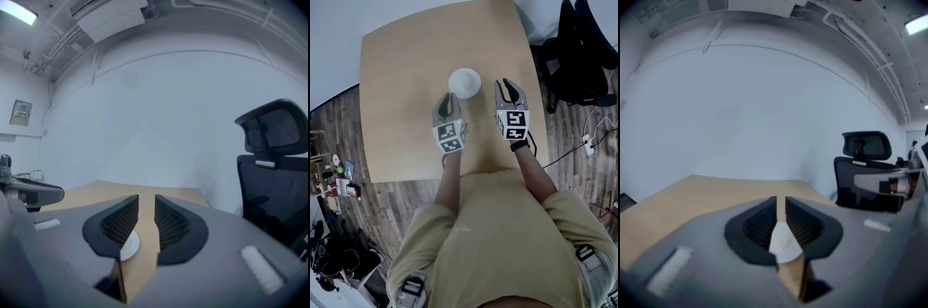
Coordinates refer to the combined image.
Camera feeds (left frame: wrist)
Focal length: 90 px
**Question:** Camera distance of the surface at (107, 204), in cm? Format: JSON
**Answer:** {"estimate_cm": 7.3}

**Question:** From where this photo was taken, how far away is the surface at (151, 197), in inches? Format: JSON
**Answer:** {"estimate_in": 20.5}

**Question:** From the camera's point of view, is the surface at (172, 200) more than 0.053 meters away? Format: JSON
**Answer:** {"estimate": true}

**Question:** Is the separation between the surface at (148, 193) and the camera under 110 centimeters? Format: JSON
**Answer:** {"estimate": true}

